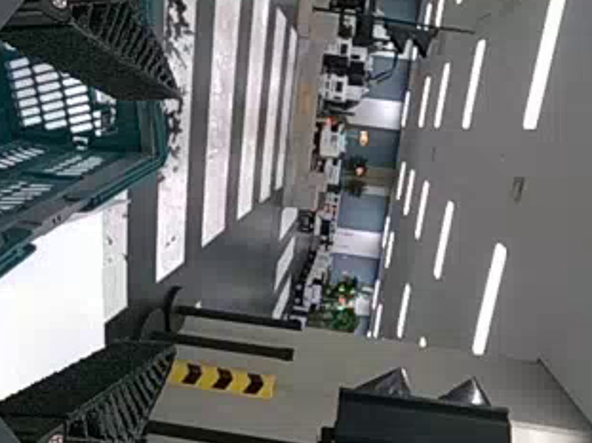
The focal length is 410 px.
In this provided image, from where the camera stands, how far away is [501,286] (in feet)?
12.800

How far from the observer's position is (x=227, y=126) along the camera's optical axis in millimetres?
3490

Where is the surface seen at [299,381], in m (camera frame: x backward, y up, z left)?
(-2.538, -0.983, -0.028)

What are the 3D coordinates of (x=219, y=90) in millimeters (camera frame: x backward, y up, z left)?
(-3168, 992, 566)

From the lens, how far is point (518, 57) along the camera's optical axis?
430.3 centimetres

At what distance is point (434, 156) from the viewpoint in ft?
26.560

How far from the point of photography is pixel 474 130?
5595mm

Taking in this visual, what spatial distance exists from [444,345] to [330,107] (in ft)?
21.194

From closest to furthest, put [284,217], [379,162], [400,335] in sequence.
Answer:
[284,217]
[400,335]
[379,162]

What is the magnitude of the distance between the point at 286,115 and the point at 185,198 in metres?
3.534

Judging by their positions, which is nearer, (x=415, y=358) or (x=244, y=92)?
(x=415, y=358)

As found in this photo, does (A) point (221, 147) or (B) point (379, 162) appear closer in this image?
(A) point (221, 147)

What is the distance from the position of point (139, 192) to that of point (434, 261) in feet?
18.349

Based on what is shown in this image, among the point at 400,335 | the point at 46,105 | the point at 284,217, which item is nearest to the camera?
the point at 46,105

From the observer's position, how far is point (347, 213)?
1324.4 centimetres

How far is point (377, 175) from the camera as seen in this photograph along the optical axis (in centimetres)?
1288.7

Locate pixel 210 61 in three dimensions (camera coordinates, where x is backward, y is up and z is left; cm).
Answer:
(-292.3, 111.4, 58.9)

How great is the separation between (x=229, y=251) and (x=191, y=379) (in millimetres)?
1706

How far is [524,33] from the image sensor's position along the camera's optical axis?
4.241 m

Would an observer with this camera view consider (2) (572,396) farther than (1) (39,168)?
Yes

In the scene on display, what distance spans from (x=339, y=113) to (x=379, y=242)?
4791 mm

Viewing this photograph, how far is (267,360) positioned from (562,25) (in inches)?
145.26

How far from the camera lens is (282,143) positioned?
602.6 centimetres
